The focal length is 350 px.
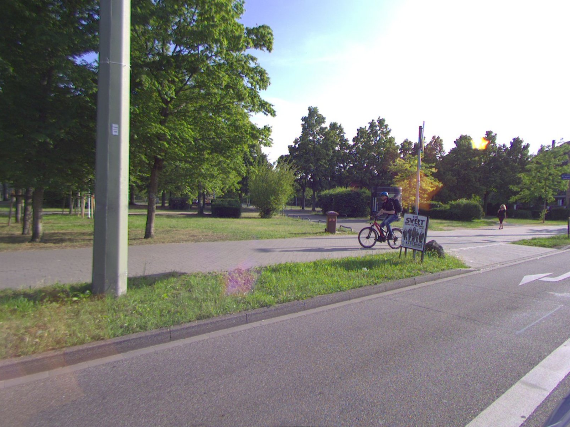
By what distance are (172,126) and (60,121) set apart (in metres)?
2.69

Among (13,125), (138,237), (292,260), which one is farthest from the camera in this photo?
(138,237)

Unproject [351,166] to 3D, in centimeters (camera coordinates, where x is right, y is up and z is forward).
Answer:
(963, 655, 5065)

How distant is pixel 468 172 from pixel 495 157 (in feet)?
19.1

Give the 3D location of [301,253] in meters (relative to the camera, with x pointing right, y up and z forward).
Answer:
(0.45, -1.00, 9.27)

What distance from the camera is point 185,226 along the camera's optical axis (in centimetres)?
1671

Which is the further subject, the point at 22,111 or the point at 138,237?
the point at 138,237

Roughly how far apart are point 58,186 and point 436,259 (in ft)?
32.5

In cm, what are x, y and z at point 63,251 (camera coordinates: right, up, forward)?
(-497, -81, 822)

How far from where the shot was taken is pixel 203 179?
11587 mm

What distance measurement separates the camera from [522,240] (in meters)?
15.5

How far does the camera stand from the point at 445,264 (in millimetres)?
8701

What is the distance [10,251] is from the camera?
26.1 ft

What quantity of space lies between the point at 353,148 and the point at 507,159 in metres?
23.6

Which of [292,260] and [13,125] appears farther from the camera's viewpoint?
[13,125]

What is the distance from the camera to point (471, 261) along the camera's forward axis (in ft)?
32.2

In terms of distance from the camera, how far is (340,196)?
1251 inches

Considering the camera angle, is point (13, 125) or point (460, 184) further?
point (460, 184)

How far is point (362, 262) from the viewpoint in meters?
8.29

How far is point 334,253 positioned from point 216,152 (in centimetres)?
578

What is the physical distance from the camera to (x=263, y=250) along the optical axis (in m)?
9.44

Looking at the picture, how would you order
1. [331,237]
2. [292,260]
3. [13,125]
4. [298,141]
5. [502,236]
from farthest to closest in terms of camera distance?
[298,141] → [502,236] → [331,237] → [13,125] → [292,260]

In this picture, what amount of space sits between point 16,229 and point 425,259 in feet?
46.7
